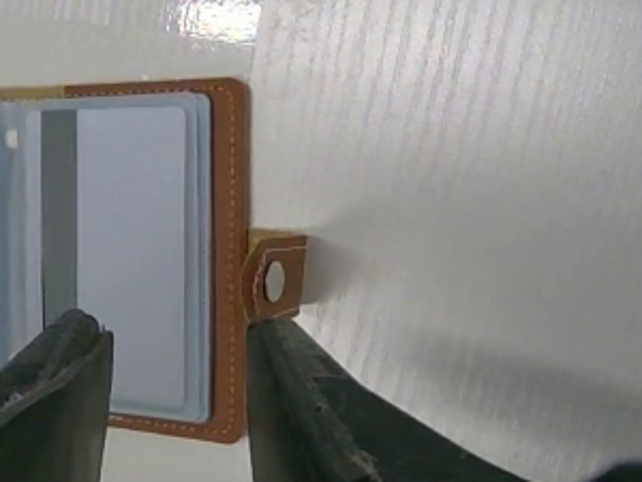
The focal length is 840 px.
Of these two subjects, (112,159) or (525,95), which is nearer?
(525,95)

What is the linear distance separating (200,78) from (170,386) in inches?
3.47

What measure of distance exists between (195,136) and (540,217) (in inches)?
3.63

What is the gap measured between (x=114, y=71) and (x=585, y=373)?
151mm

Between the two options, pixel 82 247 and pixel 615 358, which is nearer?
pixel 615 358

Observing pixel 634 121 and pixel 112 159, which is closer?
pixel 634 121

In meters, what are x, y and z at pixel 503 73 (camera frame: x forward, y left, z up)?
(0.214, -0.045, 0.041)

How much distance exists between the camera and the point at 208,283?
234mm

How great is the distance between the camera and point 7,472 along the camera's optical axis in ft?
0.241

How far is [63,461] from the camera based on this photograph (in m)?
0.097

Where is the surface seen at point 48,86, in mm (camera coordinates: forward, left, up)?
(249, 83, 47)

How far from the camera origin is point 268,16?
8.99 inches

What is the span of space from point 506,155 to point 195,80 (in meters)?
0.086

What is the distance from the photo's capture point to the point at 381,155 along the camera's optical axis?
0.223 m

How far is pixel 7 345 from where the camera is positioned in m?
0.252

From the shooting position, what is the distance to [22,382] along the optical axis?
3.91 inches

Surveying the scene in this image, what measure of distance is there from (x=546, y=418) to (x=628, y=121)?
0.244 feet

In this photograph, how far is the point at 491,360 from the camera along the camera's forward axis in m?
0.220

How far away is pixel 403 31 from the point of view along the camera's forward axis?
220 millimetres

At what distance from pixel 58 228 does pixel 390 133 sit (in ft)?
0.331

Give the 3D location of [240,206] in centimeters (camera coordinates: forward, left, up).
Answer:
(23.1, 2.2, 0.9)
